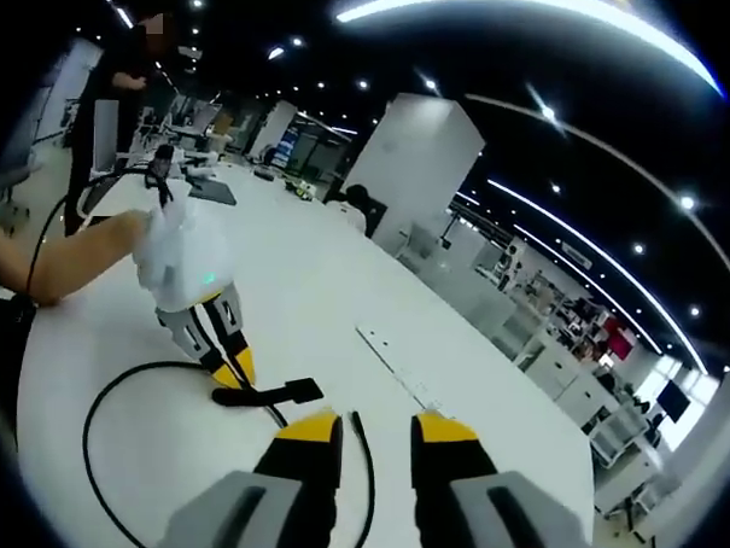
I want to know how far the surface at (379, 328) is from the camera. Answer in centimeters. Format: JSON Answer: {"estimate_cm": 53.6}
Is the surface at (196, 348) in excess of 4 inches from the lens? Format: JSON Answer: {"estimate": true}
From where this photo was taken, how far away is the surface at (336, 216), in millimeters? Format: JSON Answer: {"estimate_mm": 1430}
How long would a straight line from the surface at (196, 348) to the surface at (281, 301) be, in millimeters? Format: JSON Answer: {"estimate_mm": 253}
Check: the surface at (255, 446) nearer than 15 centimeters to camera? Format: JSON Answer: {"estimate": false}
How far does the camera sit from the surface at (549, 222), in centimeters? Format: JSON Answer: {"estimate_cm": 412.8}
